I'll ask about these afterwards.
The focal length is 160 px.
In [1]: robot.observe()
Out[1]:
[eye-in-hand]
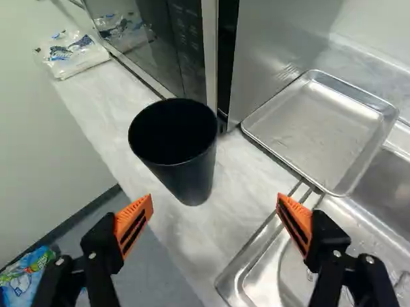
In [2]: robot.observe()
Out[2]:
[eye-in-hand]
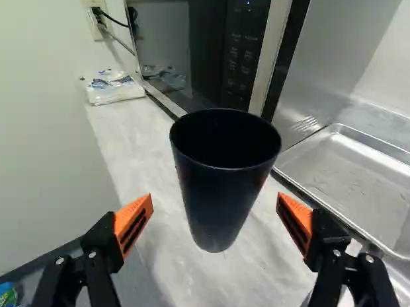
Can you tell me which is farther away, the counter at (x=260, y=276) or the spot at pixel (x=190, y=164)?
the counter at (x=260, y=276)
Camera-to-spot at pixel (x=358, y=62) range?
approx. 30.5 centimeters
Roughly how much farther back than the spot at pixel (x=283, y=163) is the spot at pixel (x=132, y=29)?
approx. 13.9 centimeters
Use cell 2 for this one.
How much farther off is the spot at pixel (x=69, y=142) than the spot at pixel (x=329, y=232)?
approx. 58.8 centimeters
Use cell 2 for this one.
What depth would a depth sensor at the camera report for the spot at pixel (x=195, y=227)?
approx. 17.3 centimeters
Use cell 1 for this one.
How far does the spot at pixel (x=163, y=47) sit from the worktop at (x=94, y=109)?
approx. 28.3 centimeters
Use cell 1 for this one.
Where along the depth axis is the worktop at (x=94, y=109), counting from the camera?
approx. 43.3 centimeters
